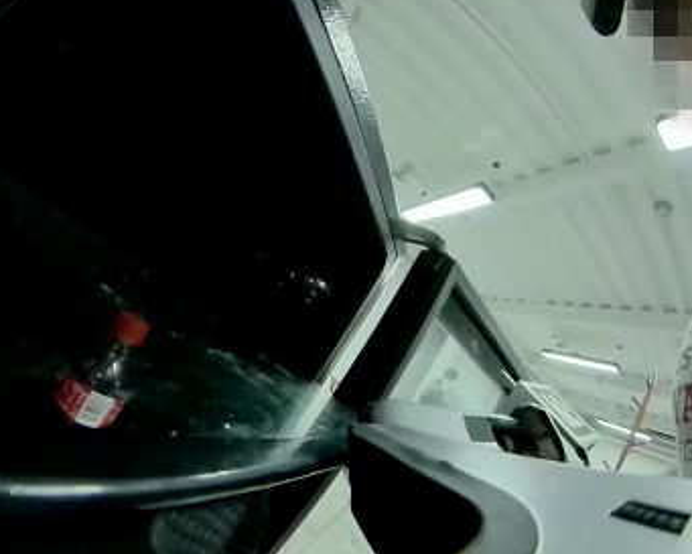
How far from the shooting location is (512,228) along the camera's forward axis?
2812 mm

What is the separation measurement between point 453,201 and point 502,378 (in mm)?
2207

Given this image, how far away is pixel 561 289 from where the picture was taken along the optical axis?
3.052 meters

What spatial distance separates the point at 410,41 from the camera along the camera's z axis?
5.744 ft

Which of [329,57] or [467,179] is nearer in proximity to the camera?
[329,57]

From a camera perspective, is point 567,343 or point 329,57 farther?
point 567,343

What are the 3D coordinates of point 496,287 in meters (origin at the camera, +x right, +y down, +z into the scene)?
(1.957, 0.129, 3.855)

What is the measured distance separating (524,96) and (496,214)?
1.274 m

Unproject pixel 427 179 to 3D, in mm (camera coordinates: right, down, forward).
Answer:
(818, -965, 2970)

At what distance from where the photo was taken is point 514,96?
5.575 ft

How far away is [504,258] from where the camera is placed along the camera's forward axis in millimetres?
3285

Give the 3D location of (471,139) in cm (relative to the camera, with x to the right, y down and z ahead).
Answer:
(99.2, -106.2, 221.9)

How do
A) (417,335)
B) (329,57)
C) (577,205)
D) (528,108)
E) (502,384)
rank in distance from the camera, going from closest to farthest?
(329,57) → (417,335) → (502,384) → (528,108) → (577,205)

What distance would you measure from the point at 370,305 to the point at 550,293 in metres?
3.727

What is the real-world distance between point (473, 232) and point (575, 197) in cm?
121.7

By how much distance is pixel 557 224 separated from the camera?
2411mm

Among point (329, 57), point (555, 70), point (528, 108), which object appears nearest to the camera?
point (329, 57)

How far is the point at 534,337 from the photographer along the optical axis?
160.17 inches

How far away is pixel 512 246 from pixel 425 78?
1905mm

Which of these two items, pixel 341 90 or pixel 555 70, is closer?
pixel 341 90

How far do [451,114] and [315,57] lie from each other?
2.430m

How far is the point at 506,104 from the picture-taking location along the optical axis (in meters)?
1.789

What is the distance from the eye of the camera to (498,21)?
4.388ft
